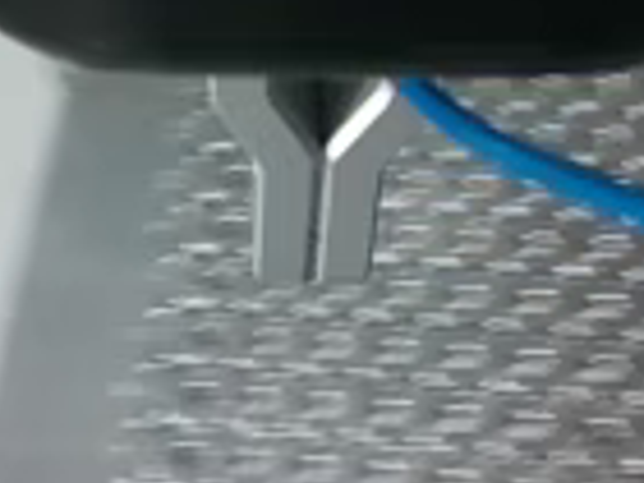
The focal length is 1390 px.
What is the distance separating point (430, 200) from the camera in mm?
455

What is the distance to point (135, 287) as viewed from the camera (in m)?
0.458

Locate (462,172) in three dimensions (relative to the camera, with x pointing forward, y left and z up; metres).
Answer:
(0.459, -0.045, 0.023)

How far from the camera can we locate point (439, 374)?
424 millimetres

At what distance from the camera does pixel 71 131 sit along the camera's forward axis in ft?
1.624

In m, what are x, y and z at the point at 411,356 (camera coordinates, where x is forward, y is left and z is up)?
(0.430, -0.027, -0.035)

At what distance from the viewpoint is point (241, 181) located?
472 mm

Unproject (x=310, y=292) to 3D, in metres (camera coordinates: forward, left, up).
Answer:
(0.447, 0.004, -0.016)

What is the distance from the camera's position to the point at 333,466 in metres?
0.416

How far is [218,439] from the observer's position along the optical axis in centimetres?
42.7

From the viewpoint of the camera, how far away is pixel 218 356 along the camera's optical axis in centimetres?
44.0

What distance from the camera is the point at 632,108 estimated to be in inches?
18.05

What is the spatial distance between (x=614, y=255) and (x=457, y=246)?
47mm
